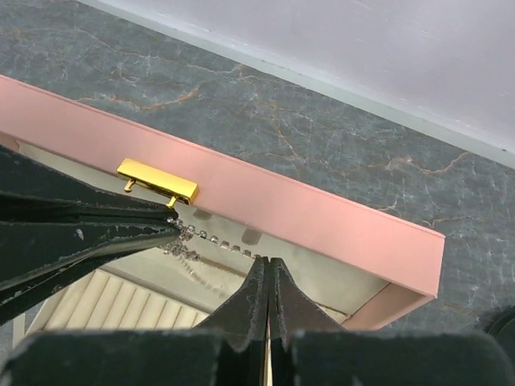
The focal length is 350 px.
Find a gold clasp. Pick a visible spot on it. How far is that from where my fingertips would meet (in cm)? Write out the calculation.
Where the fingertips would meet: pixel (270, 266), depth ≈ 14.9 cm
Gold clasp: pixel (167, 184), depth ≈ 13.5 cm
Ahead = object depth - fingertip depth = 13.5 - 14.9 = -1.4 cm
Right of the fingertips ≈ -3.9 cm
Down from the fingertips ≈ -3.3 cm
Total distance = √(ahead² + right² + down²) = √((-1.4)² + (-3.9)² + (-3.3)²) = 5.3 cm
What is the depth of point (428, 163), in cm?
42.3
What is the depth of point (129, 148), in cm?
14.5
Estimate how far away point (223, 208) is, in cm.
13.9
